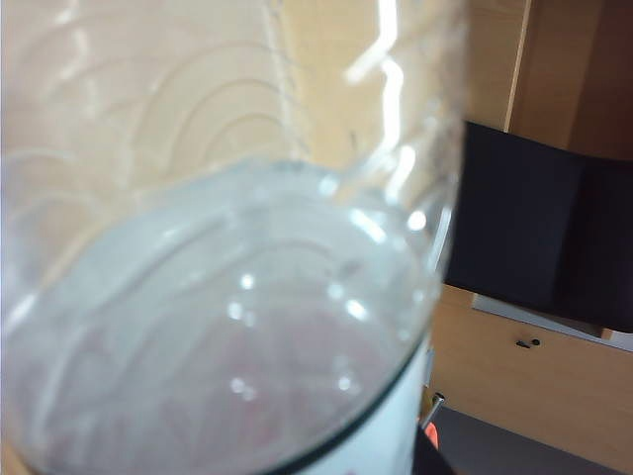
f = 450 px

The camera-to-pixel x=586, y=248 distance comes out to 105 cm.
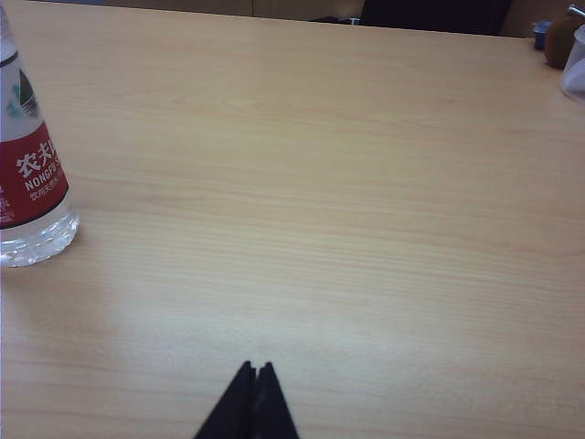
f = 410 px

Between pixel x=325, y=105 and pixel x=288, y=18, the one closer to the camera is pixel x=325, y=105.
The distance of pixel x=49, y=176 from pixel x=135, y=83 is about 30 cm.
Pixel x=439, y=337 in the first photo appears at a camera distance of 158 cm.
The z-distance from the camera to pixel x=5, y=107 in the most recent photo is 22 cm.
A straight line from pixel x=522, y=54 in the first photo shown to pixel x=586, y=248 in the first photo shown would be 53 cm long.
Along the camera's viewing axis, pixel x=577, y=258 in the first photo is 106 cm out.
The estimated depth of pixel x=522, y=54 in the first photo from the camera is 118 cm.
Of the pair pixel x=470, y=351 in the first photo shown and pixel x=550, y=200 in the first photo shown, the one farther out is pixel x=470, y=351 in the first photo shown.
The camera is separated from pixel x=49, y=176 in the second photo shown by 26 cm.
